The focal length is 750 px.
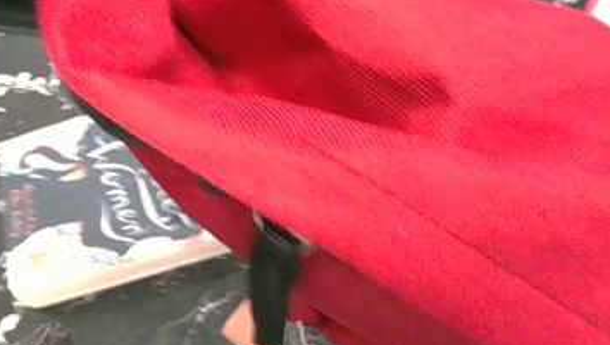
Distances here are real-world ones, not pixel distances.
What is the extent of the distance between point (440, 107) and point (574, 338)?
0.178 feet

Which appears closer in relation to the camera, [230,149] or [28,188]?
[230,149]

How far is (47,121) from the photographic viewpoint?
57.2 centimetres

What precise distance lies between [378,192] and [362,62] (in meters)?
0.035

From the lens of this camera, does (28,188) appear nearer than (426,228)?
No

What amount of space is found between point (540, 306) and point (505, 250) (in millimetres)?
15

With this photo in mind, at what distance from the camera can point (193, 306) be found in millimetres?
501

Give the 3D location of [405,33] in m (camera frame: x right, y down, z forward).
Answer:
(0.020, -0.028, 0.160)

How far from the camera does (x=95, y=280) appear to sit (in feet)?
1.609

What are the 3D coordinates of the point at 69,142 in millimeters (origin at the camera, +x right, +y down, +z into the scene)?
(-173, -22, 536)

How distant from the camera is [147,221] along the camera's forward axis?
19.60 inches

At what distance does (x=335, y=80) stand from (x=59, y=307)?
0.405 m

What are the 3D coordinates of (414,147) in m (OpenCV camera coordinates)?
(0.020, -0.004, 0.142)

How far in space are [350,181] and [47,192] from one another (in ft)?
1.405

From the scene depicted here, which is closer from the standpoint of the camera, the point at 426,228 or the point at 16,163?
the point at 426,228

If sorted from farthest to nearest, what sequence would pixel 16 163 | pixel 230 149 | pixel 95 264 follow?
1. pixel 16 163
2. pixel 95 264
3. pixel 230 149

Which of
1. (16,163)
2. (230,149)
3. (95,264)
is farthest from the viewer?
(16,163)

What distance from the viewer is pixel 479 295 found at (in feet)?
0.478

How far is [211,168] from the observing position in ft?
0.444

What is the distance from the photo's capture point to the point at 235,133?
5.36 inches

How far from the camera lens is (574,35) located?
0.556ft

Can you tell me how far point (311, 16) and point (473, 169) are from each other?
0.049m

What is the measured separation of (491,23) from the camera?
16.5 centimetres
